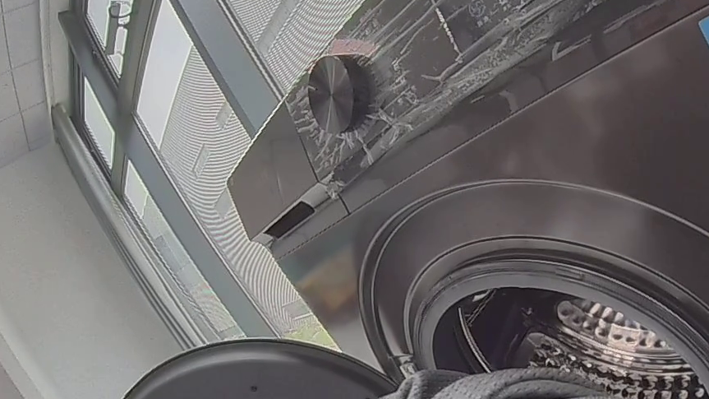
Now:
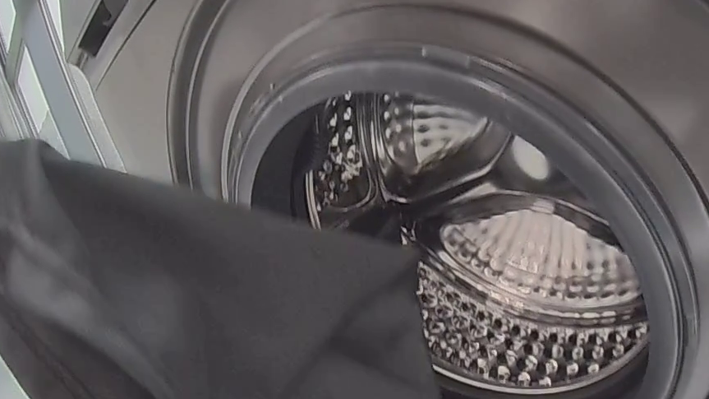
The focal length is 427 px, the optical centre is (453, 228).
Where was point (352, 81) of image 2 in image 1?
[500, 281]
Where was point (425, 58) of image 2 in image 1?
[552, 271]
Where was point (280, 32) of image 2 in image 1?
[447, 247]
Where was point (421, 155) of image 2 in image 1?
hidden
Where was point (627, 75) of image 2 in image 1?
[673, 277]
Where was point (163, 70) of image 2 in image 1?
[351, 260]
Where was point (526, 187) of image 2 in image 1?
hidden
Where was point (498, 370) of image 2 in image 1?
out of view
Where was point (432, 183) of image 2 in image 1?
hidden
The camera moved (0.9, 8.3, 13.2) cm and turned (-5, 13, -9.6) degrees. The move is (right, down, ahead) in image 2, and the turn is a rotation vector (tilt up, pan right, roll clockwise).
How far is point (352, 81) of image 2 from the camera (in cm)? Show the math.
Same point in image 1: (500, 281)
Lens distortion: small
Without the rotation = (500, 281) rotated by (5, -13, 9.6) degrees = (397, 243)
Disparity in y = 243 - 81 = 162 px
Pixels from centre = 243 - 228 = 15 px
Depth = (focal length * move down - pixels from centre * move ahead) / disparity = (427 * 8.3 - 15 * 13.2) / 162 = (3544.1 - 198) / 162 = 3346.1 / 162 = 20.7 cm
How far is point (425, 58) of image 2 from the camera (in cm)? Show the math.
Same point in image 1: (552, 271)
Lens distortion: small
Without the rotation = (552, 271) rotated by (5, -13, 9.6) degrees = (448, 240)
Disparity in y = 240 - 58 = 182 px
Pixels from centre = 240 - 228 = 12 px
Depth = (focal length * move down - pixels from centre * move ahead) / disparity = (427 * 8.3 - 12 * 13.2) / 182 = (3544.1 - 158.4) / 182 = 3385.7 / 182 = 18.6 cm
